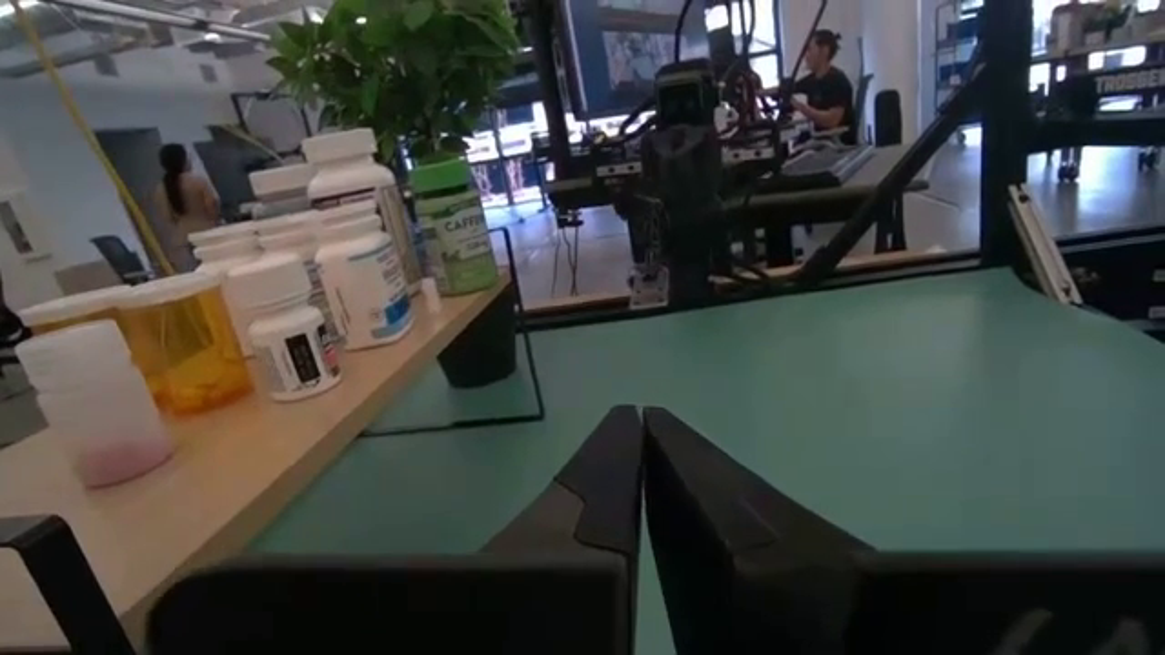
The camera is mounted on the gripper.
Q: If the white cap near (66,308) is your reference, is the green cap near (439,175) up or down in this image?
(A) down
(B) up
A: B
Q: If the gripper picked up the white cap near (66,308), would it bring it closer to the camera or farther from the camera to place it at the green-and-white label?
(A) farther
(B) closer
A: A
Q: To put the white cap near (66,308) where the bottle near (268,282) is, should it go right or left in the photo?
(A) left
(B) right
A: B
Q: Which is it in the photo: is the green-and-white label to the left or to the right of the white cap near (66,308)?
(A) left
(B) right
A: B
